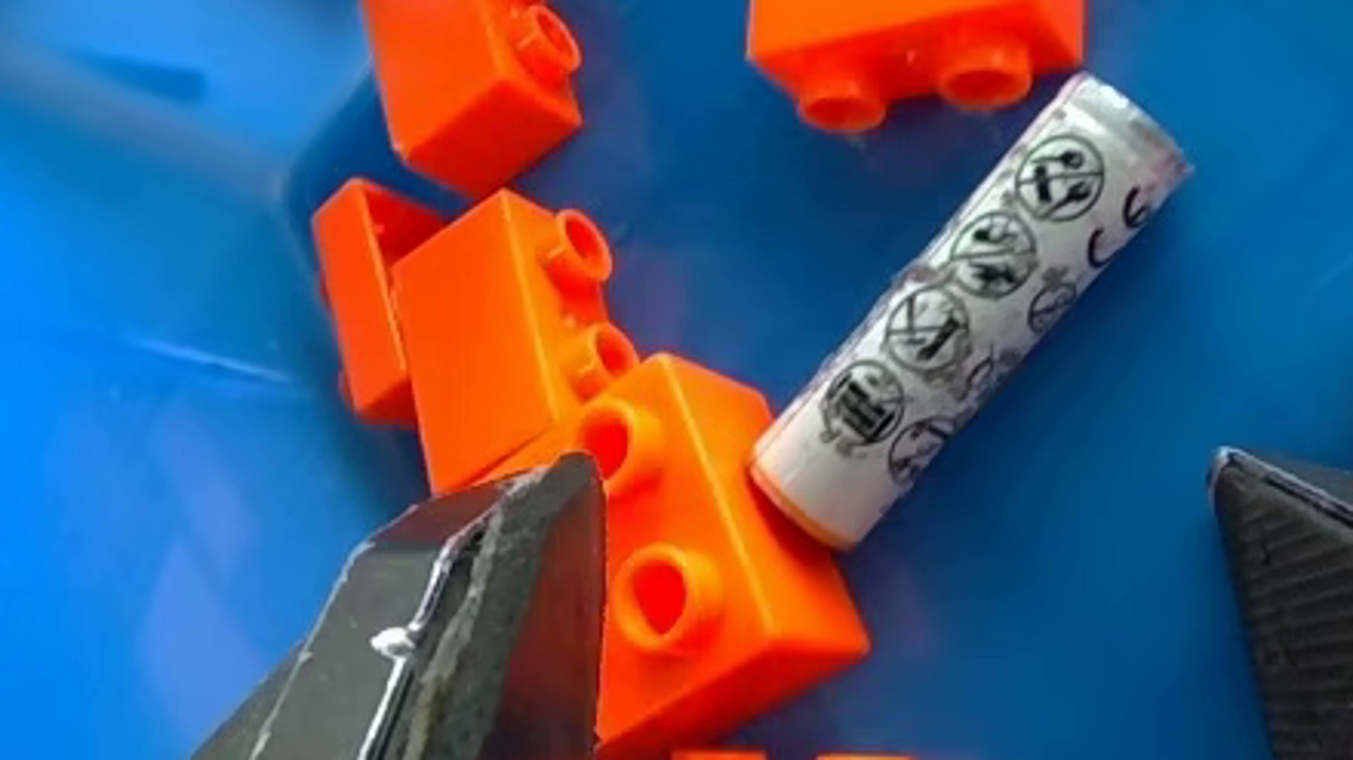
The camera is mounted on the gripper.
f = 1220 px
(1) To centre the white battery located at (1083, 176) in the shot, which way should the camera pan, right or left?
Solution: Right.
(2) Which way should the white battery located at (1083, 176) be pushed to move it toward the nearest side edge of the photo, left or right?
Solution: Right.
